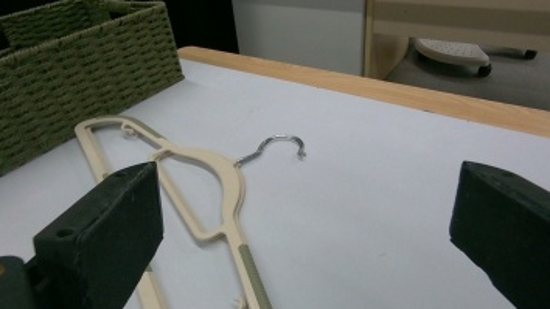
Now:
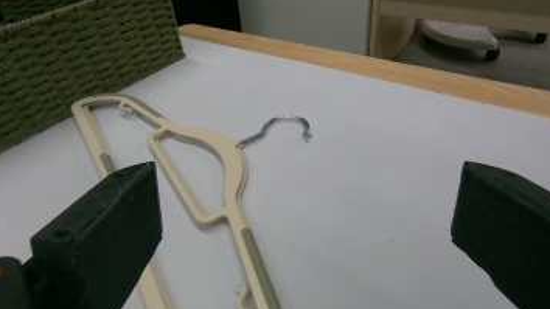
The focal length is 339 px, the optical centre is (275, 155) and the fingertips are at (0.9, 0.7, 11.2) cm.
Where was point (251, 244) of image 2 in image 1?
[248, 259]
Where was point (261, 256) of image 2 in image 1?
[258, 271]
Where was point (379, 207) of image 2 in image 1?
[373, 221]
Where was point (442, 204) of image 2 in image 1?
[436, 215]
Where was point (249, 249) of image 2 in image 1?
[246, 264]
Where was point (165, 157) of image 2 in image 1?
[165, 176]
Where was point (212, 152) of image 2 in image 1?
[210, 172]
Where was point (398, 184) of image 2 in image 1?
[391, 199]
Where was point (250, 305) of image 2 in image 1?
out of view
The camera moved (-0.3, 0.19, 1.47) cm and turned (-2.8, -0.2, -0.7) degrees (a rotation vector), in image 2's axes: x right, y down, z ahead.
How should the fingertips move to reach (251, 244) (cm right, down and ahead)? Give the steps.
Match in image 1: (248, 259)
Lens distortion: small
With the camera's turn undone = (248, 259) rotated by (2.8, 0.2, 0.7) degrees = (248, 241)
Shift in x = 248 - 251 = -3 px, too small to triangulate
Estimated depth ≈ 24.9 cm
Right of the camera = (x - centre x) · depth / focal length = (251 - 275) · 24.9 / 339 = -1.8 cm
Down from the camera = (y - centre y) · depth / focal length = (244 - 155) · 24.9 / 339 = 6.5 cm
Offset = (right, down, depth) - fingertips = (-1.8, 6.5, 24.9) - (0.9, 0.7, 11.2) = (-2.7, 5.8, 13.7) cm
Is that point where the fingertips would close? no
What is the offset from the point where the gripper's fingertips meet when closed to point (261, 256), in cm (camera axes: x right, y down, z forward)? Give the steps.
Match in image 1: (258, 271)
Lens distortion: small
With the camera's turn undone = (258, 271) rotated by (2.8, 0.2, 0.7) degrees = (258, 253)
Shift in x = 258 - 261 = -3 px, too small to triangulate
Estimated depth ≈ 24.9 cm
Right of the camera = (x - centre x) · depth / focal length = (261 - 275) · 24.9 / 339 = -1.0 cm
Down from the camera = (y - centre y) · depth / focal length = (256 - 155) · 24.9 / 339 = 7.4 cm
Offset = (right, down, depth) - fingertips = (-1.0, 7.4, 24.9) - (0.9, 0.7, 11.2) = (-1.9, 6.7, 13.7) cm
Is that point where the fingertips would close? no
